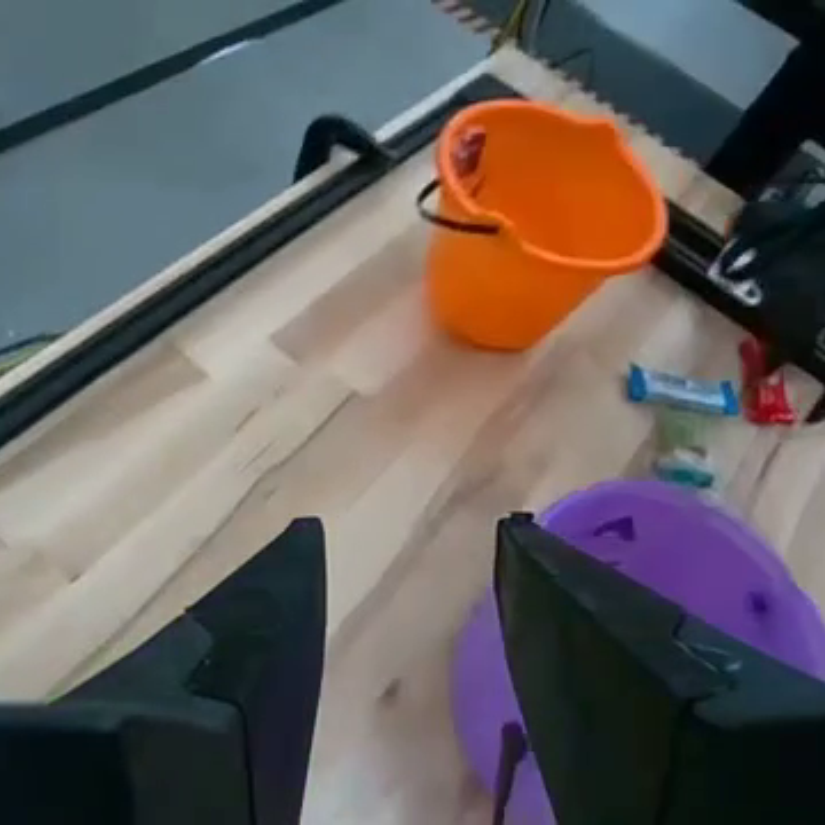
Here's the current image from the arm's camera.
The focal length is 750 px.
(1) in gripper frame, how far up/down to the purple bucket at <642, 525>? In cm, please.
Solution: 14.3 cm down
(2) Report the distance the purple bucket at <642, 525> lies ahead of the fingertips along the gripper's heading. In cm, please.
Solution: 27.5 cm
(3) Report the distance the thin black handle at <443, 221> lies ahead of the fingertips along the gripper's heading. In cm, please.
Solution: 40.8 cm
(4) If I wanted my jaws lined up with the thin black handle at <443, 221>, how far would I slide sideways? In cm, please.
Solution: 5.3 cm to the right
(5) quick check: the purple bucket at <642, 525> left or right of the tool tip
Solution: right
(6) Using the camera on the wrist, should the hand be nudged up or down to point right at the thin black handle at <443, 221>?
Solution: up
